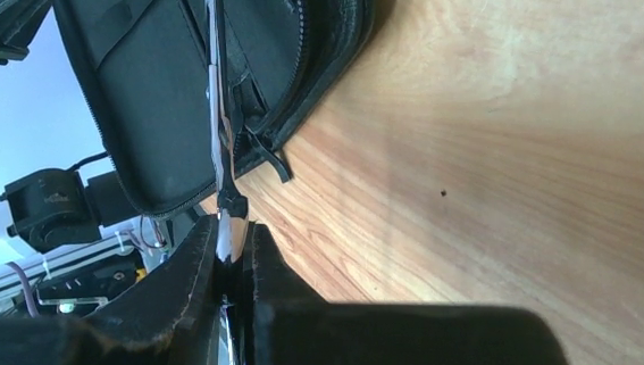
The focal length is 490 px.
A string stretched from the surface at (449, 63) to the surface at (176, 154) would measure 174mm.
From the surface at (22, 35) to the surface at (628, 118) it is 345mm.
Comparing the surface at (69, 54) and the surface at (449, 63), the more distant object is the surface at (69, 54).
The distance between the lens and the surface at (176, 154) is 254mm.
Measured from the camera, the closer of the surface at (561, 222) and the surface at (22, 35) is the surface at (561, 222).
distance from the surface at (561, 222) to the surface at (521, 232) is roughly 11mm
